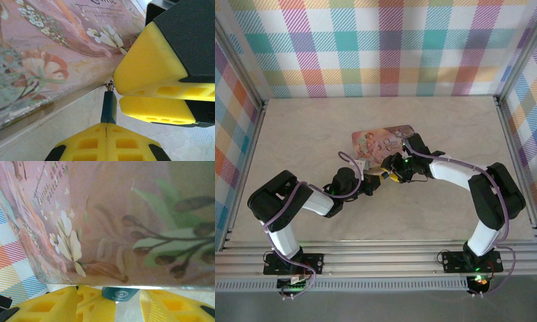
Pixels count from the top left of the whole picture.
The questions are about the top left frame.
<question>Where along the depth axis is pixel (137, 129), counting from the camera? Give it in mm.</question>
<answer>195</answer>
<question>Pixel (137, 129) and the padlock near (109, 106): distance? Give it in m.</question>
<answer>0.118</answer>
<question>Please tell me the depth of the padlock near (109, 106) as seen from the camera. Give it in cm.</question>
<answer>9.9</answer>
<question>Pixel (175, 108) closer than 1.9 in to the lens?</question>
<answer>no</answer>
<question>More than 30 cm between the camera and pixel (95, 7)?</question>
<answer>no</answer>
